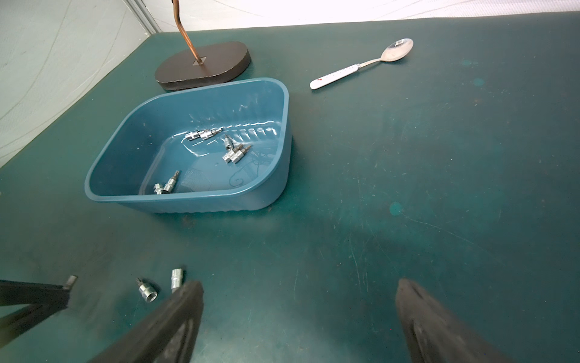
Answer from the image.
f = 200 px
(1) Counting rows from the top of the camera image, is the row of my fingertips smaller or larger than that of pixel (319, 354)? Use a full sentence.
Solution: The row number is smaller for the fingertips.
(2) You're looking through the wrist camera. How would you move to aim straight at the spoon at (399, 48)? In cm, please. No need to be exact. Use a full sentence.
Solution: The alignment correction needed for the spoon in the end effector's frame is 18 centimeters to the right and 12 centimeters up.
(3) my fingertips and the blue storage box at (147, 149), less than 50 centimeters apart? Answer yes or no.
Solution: yes
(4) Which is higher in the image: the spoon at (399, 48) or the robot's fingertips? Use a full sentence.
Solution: The spoon at (399, 48) is higher in the image.
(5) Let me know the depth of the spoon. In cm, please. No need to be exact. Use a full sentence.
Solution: The spoon sits 35 centimeters from the camera.
